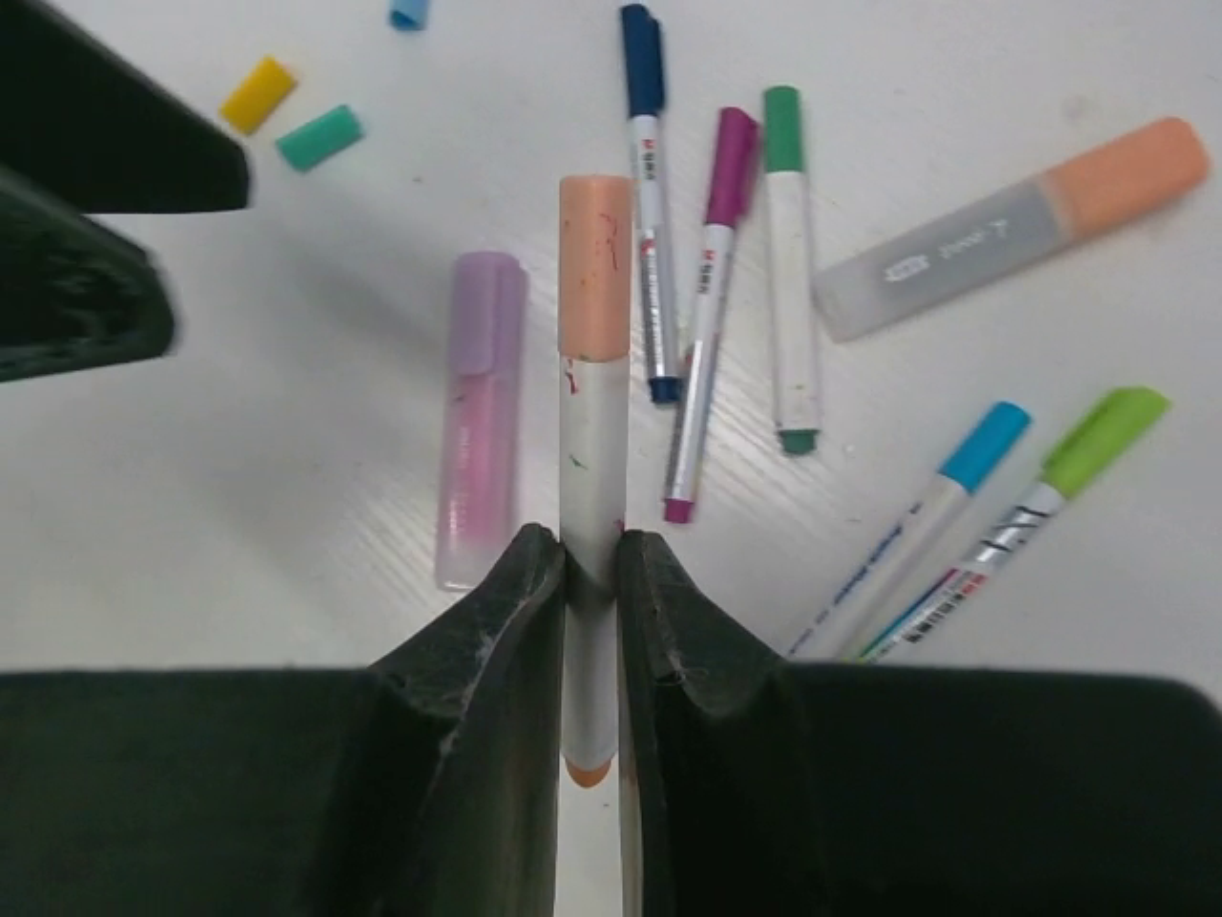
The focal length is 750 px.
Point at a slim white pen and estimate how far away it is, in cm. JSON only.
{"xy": [596, 201], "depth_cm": 12.0}
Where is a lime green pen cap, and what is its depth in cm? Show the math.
Position in the image: (1127, 411)
Edges: (1053, 485), (1150, 388)
Size in pixels = sqrt((1150 - 1053)**2 + (485 - 388)**2) = 137 px
Actual size ~ 4.1 cm
Depth = focal length * actual size / size in pixels = 750 * 4.1 / 137 = 22.4 cm
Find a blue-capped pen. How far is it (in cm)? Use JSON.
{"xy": [642, 33], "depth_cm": 25.9}
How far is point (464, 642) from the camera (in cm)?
8.6
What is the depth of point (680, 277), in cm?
25.7
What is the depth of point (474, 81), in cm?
27.8
